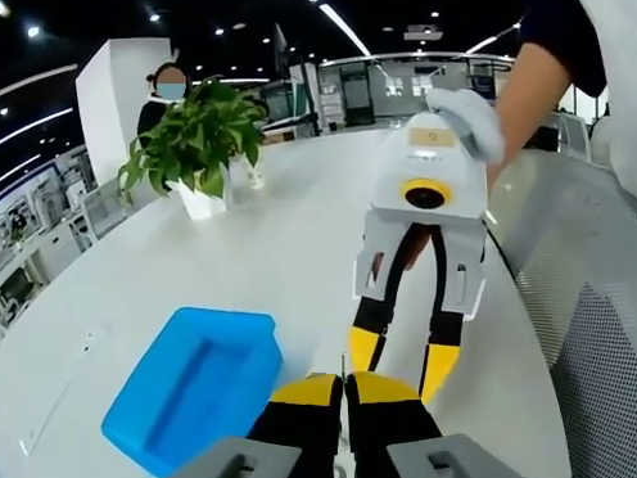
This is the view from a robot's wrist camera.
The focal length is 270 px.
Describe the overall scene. A white table in an open office-like room holds a blue tray and a leafy green plant in a white pot. A gloved hand on the right holds a white gripper with black and yellow fingers, and another pair of yellow-tipped fingers reaches in from the bottom edge. A person stands in the background behind the plant, under a dark ceiling with bright lights.
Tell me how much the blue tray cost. Can't tell its price from the photo.
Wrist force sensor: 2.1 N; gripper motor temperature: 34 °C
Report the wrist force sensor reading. 2.1 N
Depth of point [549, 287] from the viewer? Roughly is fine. It's 22 cm away.
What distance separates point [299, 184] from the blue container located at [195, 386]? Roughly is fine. 61 cm
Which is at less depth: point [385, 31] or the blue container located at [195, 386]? Should be the blue container located at [195, 386].
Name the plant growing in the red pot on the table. The pot is white, not red; it holds a leafy green plant.
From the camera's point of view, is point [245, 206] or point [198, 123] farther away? My answer is point [245, 206].
